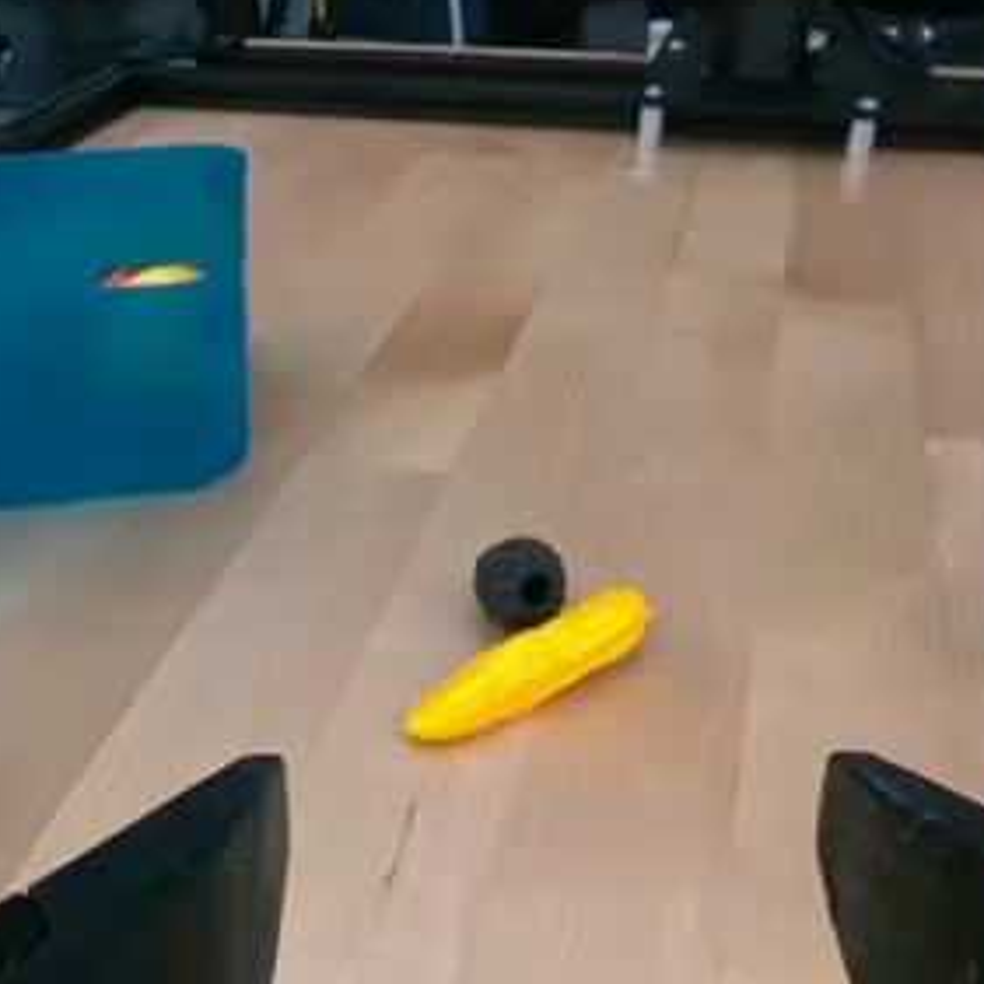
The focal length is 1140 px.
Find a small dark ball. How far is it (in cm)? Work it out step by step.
Position in the image: (516, 569)
Opposite edges: (474, 583), (565, 583)
Span in pixels = 565 - 474 = 91 px
Actual span ≈ 2.2 cm
Depth = focal length · actual span / span in pixels = 1140 · 2.2 / 91 = 27.6 cm
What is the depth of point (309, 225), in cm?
51.2
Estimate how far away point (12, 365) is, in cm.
30.3
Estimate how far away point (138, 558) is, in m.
0.313
